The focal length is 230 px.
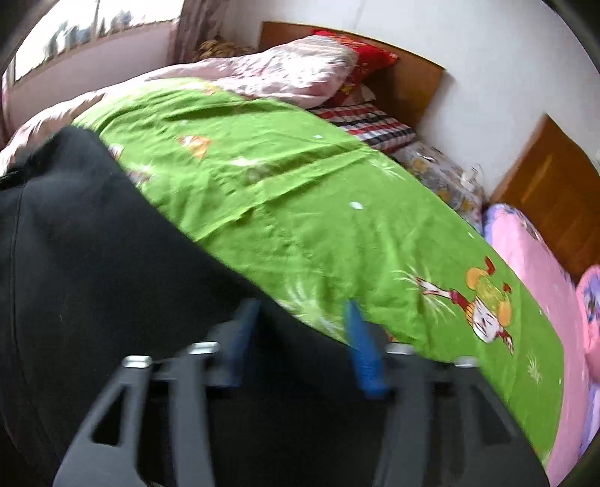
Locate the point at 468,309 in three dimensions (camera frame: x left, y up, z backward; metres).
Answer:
(-0.170, -0.063, -0.184)

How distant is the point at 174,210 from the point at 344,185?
0.584 feet

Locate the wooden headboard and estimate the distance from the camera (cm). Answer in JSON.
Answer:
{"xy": [405, 82], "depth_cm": 99.0}

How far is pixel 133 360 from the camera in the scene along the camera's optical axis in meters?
0.06

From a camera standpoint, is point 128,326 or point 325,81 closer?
point 128,326

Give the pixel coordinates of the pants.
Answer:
(94,262)

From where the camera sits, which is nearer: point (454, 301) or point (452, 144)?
point (454, 301)

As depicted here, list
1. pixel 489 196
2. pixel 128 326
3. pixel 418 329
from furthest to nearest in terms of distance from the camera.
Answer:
pixel 489 196
pixel 418 329
pixel 128 326

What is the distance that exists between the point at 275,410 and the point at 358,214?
0.614 ft

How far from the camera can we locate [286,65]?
2.986 feet

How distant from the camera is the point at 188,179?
19.7 centimetres

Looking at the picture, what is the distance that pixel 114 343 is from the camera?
85mm

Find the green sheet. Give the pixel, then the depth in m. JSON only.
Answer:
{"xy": [319, 210], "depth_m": 0.212}

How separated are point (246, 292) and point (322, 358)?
55mm

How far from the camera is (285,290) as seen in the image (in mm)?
154

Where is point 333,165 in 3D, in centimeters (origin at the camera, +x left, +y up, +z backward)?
(-3.9, 10.3, -27.3)

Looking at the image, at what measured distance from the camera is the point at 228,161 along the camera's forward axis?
0.748 ft

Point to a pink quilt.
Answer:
[263, 75]

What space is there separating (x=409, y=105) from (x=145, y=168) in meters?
1.41

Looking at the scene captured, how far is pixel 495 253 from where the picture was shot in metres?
0.27

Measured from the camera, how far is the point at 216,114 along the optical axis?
11.94 inches
